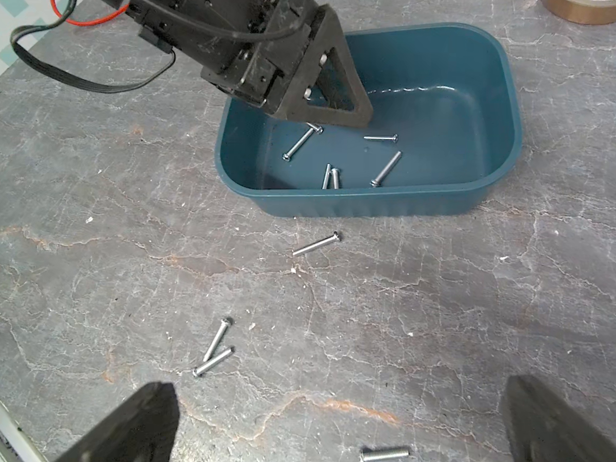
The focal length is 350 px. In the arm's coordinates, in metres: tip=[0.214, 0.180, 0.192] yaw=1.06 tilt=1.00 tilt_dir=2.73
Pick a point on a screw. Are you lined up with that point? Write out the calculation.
Screw: at (334, 237)
Spot straight below the gripper: (382, 422)
Gap right in the picture ~ -0.035 m
Gap up in the picture ~ 0.134 m
Picture right, in the arm's axes = (cos(yaw), sin(yaw)) = (cos(1.06), sin(1.06)) = (0.489, 0.872)
Picture up, in the arm's axes = (-sin(yaw), cos(yaw)) = (-0.872, 0.489)
Move = gap right * picture right + gap up * picture up = -0.035 * (0.489, 0.872) + 0.134 * (-0.872, 0.489) = (-0.134, 0.035) m
Goal = tip + move = (0.214, 0.180) + (-0.134, 0.035) = (0.080, 0.215) m
Distance to move = sqrt((-0.134)**2 + 0.035**2) = 0.138 m
Lined up (within 0.02 m)? 0.138 >= 0.02, so no
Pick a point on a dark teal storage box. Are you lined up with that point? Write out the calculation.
Dark teal storage box: at (436, 73)
Spot straight below the gripper: (382, 422)
Gap right in the picture ~ 0.073 m
Gap up in the picture ~ 0.294 m
Picture right, in the arm's axes = (cos(yaw), sin(yaw)) = (cos(1.06), sin(1.06)) = (0.489, 0.872)
Picture up, in the arm's axes = (-sin(yaw), cos(yaw)) = (-0.872, 0.489)
Move = gap right * picture right + gap up * picture up = 0.073 * (0.489, 0.872) + 0.294 * (-0.872, 0.489) = (-0.221, 0.207) m
Goal = tip + move = (0.214, 0.180) + (-0.221, 0.207) = (-0.007, 0.387) m
Distance to move = sqrt((-0.221)**2 + 0.207**2) = 0.303 m
Lined up (within 0.02 m)? 0.303 >= 0.02, so no
